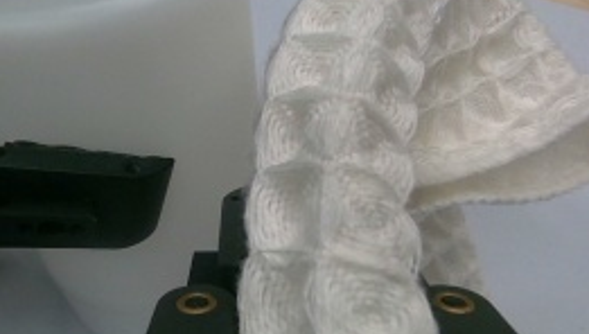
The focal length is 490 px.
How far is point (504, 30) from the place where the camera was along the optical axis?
0.13 m

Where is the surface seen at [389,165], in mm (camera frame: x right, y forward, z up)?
(15, 80, 0)

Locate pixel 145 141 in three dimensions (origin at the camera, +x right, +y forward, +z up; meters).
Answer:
(-0.040, 0.129, 0.007)

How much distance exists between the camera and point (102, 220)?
127 millimetres

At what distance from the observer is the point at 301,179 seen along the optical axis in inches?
3.03

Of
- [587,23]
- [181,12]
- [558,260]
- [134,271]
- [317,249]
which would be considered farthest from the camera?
[587,23]

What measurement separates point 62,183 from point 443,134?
0.10m

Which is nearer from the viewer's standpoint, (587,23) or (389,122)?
(389,122)

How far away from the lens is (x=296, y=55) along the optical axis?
0.292 ft

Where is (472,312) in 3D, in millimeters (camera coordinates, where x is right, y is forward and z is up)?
(28, 77, -23)

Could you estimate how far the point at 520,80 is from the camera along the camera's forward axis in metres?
0.13

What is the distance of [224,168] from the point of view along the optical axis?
143 mm

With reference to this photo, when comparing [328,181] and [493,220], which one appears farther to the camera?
[493,220]

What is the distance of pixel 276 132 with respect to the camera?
8.2 cm

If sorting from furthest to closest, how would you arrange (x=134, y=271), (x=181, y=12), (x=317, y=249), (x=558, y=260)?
(x=558, y=260), (x=134, y=271), (x=181, y=12), (x=317, y=249)

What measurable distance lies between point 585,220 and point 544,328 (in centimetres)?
6.1

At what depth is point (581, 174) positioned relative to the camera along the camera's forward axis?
132mm

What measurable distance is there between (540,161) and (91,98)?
0.11 m

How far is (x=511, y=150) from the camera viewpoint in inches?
4.78

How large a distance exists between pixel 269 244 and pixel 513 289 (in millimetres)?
146

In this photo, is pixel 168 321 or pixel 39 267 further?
pixel 39 267

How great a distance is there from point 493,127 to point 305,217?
0.246 ft

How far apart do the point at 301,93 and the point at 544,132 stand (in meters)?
0.07
